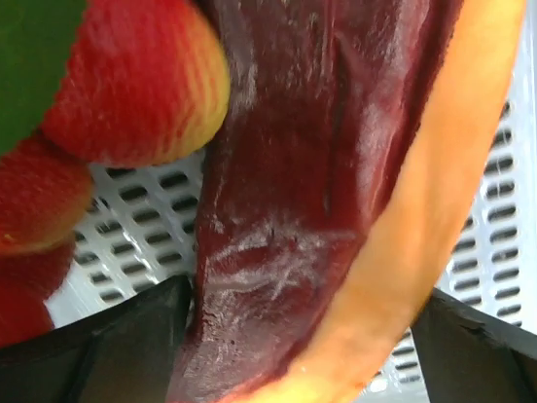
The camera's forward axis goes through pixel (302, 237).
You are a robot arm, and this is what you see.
(1) Describe the food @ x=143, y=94's position with the gripper's fingertips as the reference point: three values x, y, z in centimeters, camera axes x forward, y right, z down.
Solution: -7.5, -2.9, -4.7
